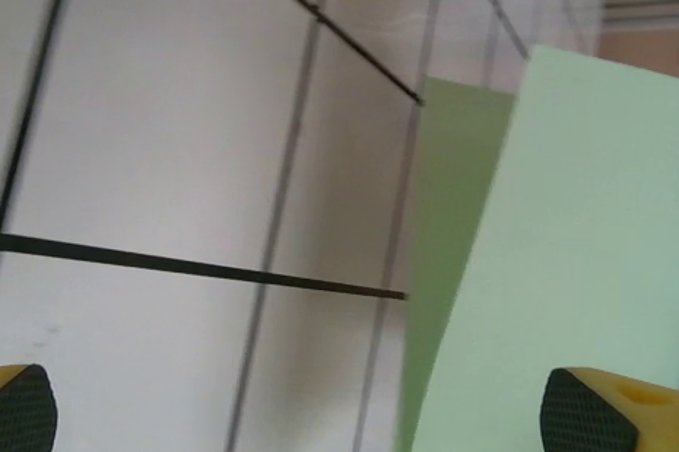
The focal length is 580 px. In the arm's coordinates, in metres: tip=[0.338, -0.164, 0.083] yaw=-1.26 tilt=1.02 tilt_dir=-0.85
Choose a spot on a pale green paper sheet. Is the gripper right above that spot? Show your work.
Pale green paper sheet: at (581, 270)
Spot straight below the gripper: (38, 309)
Offset right in the image ≈ 0.106 m
Offset up in the image ≈ 0.000 m
Image right, in the arm's axes = (cos(yaw), sin(yaw)) = (cos(-1.26), sin(-1.26)) = (0.306, -0.952)
Image up, in the arm's axes = (-sin(yaw), cos(yaw)) = (0.952, 0.306)
Move = offset right × image right + offset up × image up = 0.106 × (0.306, -0.952) + 0.000 × (0.952, 0.306) = (0.032, -0.101) m
Target = tip + move = (0.338, -0.164) + (0.032, -0.101) = (0.370, -0.265) m
Distance to move = √(0.032² + (-0.101)²) = 0.106 m
Lined up (within 0.02 m)? 0.106 ≥ 0.02, so no
